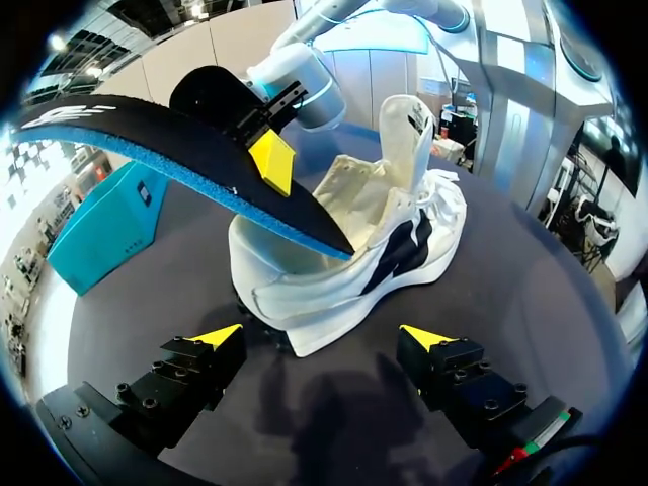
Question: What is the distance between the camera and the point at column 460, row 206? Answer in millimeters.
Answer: 195

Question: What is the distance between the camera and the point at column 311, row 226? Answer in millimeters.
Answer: 104

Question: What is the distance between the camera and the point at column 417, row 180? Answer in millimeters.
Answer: 145

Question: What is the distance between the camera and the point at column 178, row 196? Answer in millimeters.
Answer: 440

